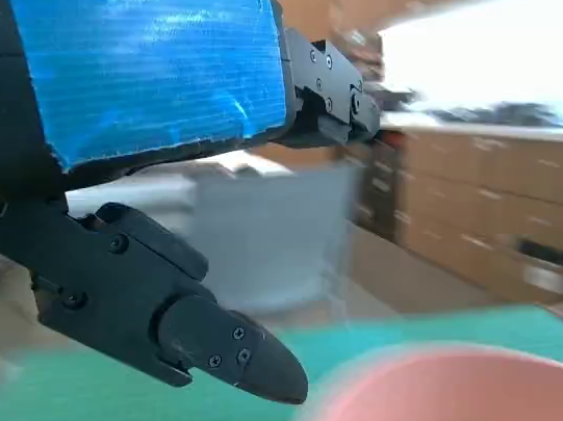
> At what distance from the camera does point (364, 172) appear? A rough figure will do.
It's 3.2m away.
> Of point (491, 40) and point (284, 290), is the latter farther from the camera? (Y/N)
N
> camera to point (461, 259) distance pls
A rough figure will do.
2.3m, roughly.
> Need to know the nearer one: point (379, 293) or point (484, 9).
Closer: point (379, 293)
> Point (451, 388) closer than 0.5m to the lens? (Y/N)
Y
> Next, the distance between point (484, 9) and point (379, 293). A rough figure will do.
Straight line: 1.9m.
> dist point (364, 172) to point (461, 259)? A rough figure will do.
approx 1.1m
